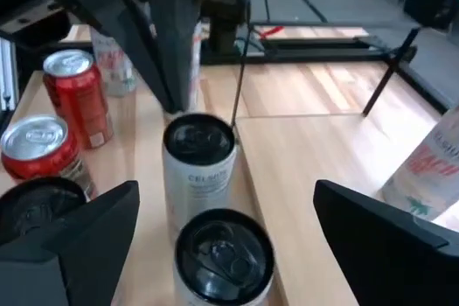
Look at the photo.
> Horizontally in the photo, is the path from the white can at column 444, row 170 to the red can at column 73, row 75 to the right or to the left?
left
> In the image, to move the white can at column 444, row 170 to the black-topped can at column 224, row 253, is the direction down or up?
down
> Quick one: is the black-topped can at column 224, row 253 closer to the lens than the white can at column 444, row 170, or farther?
closer
